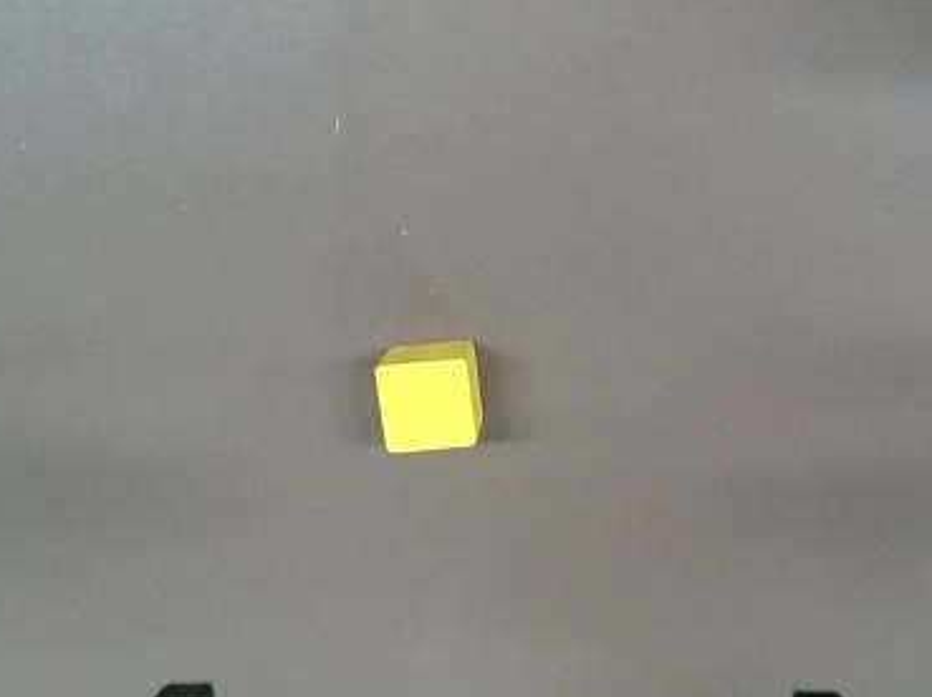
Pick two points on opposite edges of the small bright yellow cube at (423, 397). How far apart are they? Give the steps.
Actual span ≈ 5.2 cm
Edge pixels: (381, 402), (479, 392)
Apparent span = sqrt((479 - 381)^2 + (402 - 392)^2) = 99 px
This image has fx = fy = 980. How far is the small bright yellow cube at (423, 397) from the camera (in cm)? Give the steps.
Distance = focal length * actual span / apparent span = 980 * 5.2 / 99 = 51.5 cm
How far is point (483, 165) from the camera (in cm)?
54.2
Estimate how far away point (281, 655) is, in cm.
61.7
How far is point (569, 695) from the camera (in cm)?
62.6
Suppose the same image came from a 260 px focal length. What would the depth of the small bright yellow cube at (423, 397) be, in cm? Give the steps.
Distance = focal length * actual span / apparent span = 260 * 5.2 / 99 = 13.7 cm
